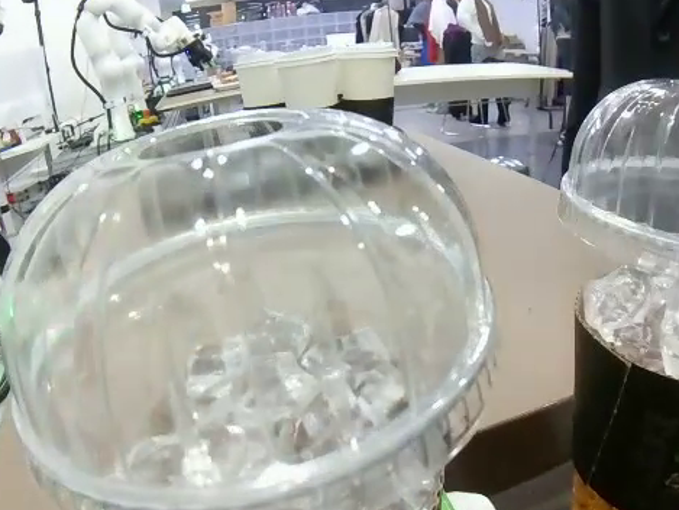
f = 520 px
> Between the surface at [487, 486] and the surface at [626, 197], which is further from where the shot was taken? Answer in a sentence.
The surface at [487, 486] is the more distant one.
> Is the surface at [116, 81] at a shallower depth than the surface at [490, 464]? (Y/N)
N
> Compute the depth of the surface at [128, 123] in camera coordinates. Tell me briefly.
Roughly 2.26 m.
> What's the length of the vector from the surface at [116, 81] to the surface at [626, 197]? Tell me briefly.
Best guess: 2.53 m.
